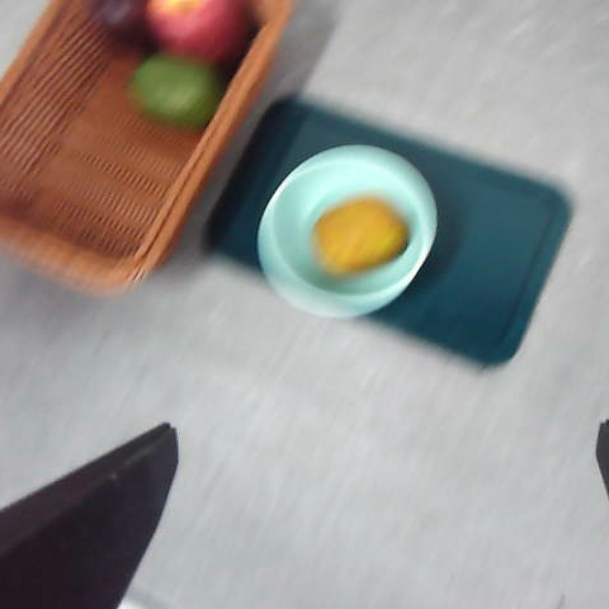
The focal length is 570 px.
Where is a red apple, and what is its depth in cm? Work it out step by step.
Position in the image: (208, 31)
Edges: (151, 31), (250, 31)
Apparent size = 250 - 151 = 99 px
Real size ≈ 7.7 cm
Depth = focal length × real size / apparent size = 570 × 7.7 / 99 = 44.3 cm
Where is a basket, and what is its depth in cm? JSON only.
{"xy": [88, 187], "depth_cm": 48.4}
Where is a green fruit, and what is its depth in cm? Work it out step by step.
Position in the image: (180, 91)
Edges: (132, 77), (218, 103)
Apparent size = √((218 - 132)² + (103 - 77)²) = 90 px
Real size ≈ 6.9 cm
Depth = focal length × real size / apparent size = 570 × 6.9 / 90 = 43.7 cm
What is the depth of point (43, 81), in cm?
47.0
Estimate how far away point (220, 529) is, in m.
0.415
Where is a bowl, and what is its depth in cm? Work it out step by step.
Position in the image: (339, 174)
Edges: (292, 304), (401, 159)
Apparent size = √((401 - 292)² + (304 - 159)²) = 181 px
Real size ≈ 15.0 cm
Depth = focal length × real size / apparent size = 570 × 15.0 / 181 = 47.2 cm
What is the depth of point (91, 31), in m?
0.489
